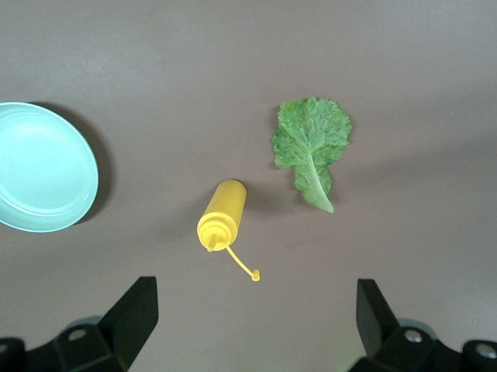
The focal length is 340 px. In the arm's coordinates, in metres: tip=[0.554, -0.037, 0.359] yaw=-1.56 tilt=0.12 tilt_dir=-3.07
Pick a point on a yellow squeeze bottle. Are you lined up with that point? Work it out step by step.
Yellow squeeze bottle: pixel (219, 223)
Where the gripper would land: (271, 146)
Offset right in the picture: about -0.059 m
Offset up in the picture: about -0.060 m
Picture right, in the arm's axes = (cos(yaw), sin(yaw)) = (cos(-1.56), sin(-1.56)) = (0.011, -1.000)
Picture up, in the arm's axes = (-sin(yaw), cos(yaw)) = (1.000, 0.011)
Move = offset right * picture right + offset up * picture up = -0.059 * (0.011, -1.000) + (-0.060) * (1.000, 0.011) = (-0.061, 0.058) m
New position = tip + move = (0.554, -0.037) + (-0.061, 0.058) = (0.493, 0.021) m
Distance to move = sqrt((-0.061)^2 + 0.058^2) = 0.084 m
Lined up (within 0.02 m)? 0.084 >= 0.02, so no
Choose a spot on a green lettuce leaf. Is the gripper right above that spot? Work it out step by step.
Green lettuce leaf: pixel (310, 137)
Where the gripper would land: (271, 146)
Offset right in the picture: about 0.058 m
Offset up in the picture: about 0.016 m
Picture right, in the arm's axes = (cos(yaw), sin(yaw)) = (cos(-1.56), sin(-1.56)) = (0.011, -1.000)
Picture up, in the arm's axes = (-sin(yaw), cos(yaw)) = (1.000, 0.011)
Move = offset right * picture right + offset up * picture up = 0.058 * (0.011, -1.000) + 0.016 * (1.000, 0.011) = (0.017, -0.058) m
New position = tip + move = (0.554, -0.037) + (0.017, -0.058) = (0.571, -0.095) m
Distance to move = sqrt(0.017^2 + (-0.058)^2) = 0.060 m
Lined up (within 0.02 m)? 0.060 >= 0.02, so no
